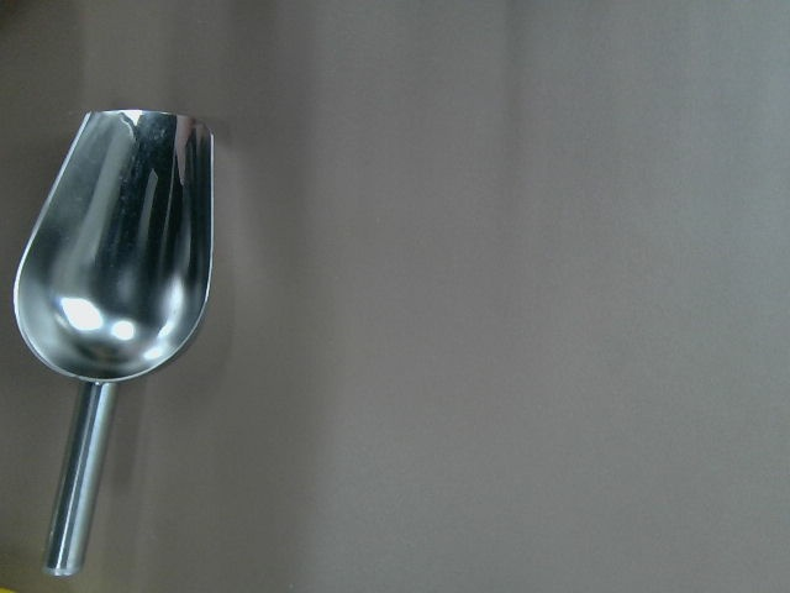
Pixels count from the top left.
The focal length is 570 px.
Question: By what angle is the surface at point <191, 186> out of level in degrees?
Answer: 28

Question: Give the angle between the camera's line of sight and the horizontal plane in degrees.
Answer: 86

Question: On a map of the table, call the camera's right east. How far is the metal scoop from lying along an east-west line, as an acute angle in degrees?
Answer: 90

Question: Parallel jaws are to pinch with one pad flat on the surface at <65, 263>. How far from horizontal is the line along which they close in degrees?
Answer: 75

